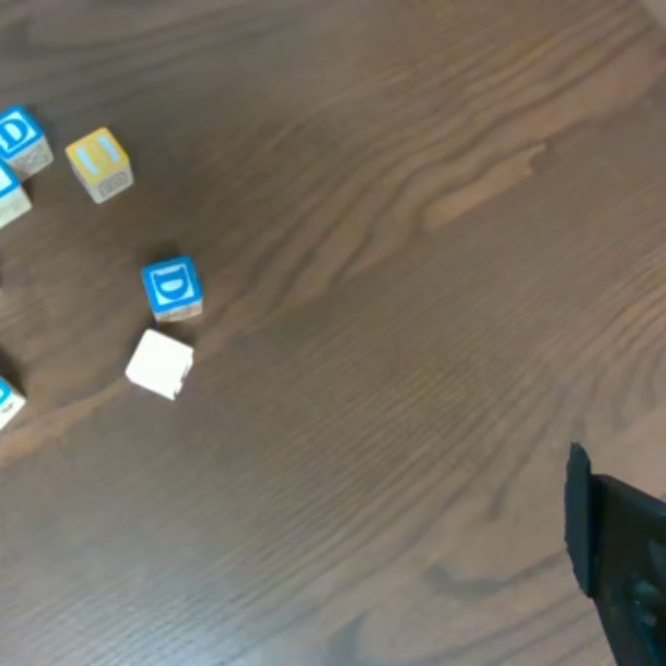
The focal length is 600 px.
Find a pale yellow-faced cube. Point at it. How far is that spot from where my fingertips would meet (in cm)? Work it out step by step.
Where the fingertips would meet: at (252, 551), depth ~ 9.5 cm
Pale yellow-faced cube: at (100, 165), depth ~ 39.0 cm
Forward = object depth - fingertip depth = 39.0 - 9.5 = 29.5 cm
Right of the fingertips ~ -9.9 cm
Down from the fingertips ~ -14.2 cm
Total distance = sqrt(forward**2 + right**2 + down**2) = sqrt(29.5**2 + (-9.9)**2 + (-14.2)**2) = 34.2 cm
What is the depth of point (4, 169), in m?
0.383
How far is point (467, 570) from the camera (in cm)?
36.7
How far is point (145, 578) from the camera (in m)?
0.355
